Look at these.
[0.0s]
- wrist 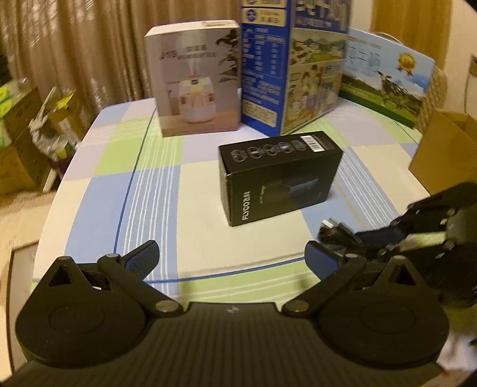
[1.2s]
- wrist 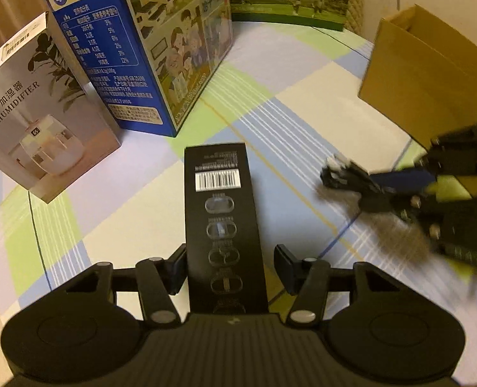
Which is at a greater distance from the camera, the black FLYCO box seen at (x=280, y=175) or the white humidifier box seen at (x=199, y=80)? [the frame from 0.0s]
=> the white humidifier box
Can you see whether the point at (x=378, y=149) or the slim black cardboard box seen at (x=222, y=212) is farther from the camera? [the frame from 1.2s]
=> the point at (x=378, y=149)
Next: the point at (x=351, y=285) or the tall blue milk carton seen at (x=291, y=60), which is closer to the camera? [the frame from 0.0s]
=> the point at (x=351, y=285)
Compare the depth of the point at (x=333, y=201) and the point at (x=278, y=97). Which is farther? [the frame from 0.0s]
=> the point at (x=278, y=97)
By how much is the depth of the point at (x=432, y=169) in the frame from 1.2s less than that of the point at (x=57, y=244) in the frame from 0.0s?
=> 83 mm
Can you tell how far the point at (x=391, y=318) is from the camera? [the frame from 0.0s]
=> 44 mm
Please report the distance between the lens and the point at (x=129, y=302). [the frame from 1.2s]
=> 189 mm
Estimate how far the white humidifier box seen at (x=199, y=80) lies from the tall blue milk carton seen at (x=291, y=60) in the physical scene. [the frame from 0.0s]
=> 138 mm
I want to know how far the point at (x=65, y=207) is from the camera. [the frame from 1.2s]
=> 235 mm
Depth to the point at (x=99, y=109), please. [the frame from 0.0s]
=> 1204 mm
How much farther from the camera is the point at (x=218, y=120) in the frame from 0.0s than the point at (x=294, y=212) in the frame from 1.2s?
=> 136 mm
